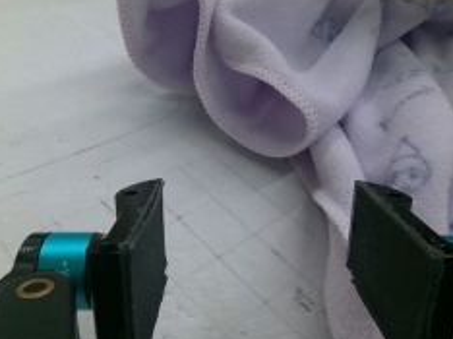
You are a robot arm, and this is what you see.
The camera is 12.2 cm above the table.
